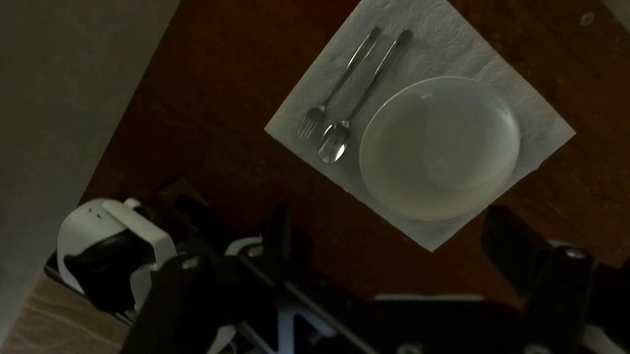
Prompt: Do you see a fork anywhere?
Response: yes

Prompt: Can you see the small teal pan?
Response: no

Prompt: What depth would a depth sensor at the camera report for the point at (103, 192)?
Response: The point at (103, 192) has a depth from the camera of 601 millimetres.

